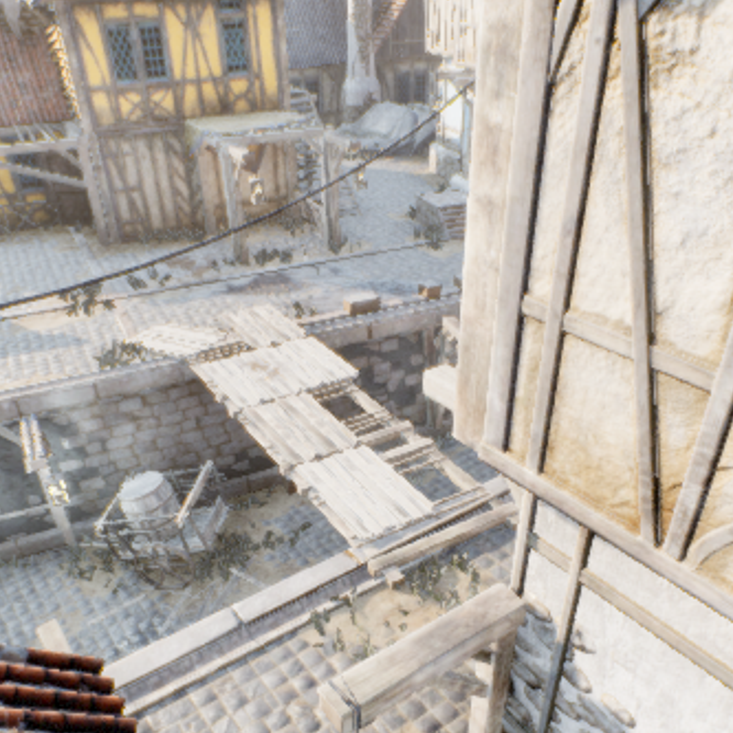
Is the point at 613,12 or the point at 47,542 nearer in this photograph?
the point at 613,12

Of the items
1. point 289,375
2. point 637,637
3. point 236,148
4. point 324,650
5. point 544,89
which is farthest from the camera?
point 236,148

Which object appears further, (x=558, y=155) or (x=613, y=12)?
(x=558, y=155)

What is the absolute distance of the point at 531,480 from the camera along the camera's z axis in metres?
3.91

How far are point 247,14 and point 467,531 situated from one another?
1708 cm

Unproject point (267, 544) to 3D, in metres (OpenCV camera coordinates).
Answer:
(-2.07, 3.78, 14.28)

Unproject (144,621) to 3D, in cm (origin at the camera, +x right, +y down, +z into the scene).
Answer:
(-416, 480, 1248)

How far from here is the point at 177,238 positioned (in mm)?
21755

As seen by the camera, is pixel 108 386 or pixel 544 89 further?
pixel 108 386

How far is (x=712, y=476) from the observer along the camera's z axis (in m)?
3.03

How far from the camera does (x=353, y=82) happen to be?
33814mm

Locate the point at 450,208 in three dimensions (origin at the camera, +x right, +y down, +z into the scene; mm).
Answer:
(2473, -4422, 22091)

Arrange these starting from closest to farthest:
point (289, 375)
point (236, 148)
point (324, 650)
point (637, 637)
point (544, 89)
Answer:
point (544, 89) < point (637, 637) < point (324, 650) < point (289, 375) < point (236, 148)

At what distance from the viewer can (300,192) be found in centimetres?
2385

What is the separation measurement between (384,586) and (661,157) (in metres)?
6.91

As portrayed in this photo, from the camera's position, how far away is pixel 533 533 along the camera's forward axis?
4.37m

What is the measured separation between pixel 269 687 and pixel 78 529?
870 centimetres

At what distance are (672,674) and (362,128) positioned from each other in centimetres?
3231

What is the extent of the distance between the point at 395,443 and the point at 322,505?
740cm

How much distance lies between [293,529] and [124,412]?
426 centimetres

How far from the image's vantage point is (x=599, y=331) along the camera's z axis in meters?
3.33

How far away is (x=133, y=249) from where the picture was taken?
842 inches

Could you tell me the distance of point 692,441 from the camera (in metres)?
3.08
